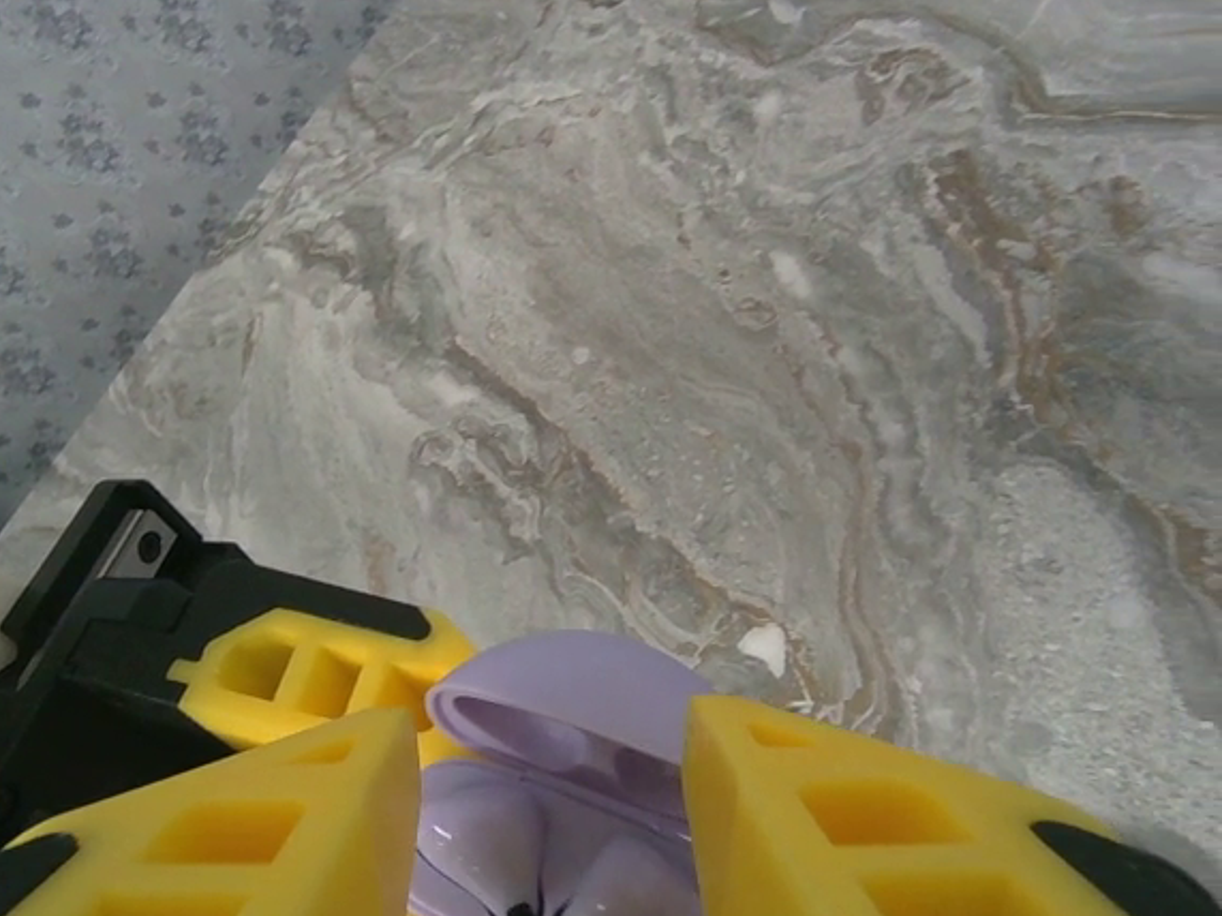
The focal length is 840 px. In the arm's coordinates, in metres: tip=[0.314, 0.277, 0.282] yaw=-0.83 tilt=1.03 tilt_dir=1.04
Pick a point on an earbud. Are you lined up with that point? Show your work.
Earbud: at (482, 833)
Going straight down, the gripper lands at: (590, 751)
Offset right in the picture ≈ -0.014 m
Offset up in the picture ≈ -0.008 m
Picture right, in the arm's axes = (cos(yaw), sin(yaw)) = (cos(-0.83), sin(-0.83)) = (0.675, -0.738)
Picture up, in the arm's axes = (-sin(yaw), cos(yaw)) = (0.738, 0.675)
Move = offset right × picture right + offset up × picture up = -0.014 × (0.675, -0.738) + (-0.008) × (0.738, 0.675) = (-0.015, 0.005) m
New position = tip + move = (0.314, 0.277) + (-0.015, 0.005) = (0.299, 0.282) m
Length of the move = √((-0.015)² + 0.005²) = 0.016 m
Lined up (within 0.02 m)? 0.016 < 0.02, so yes
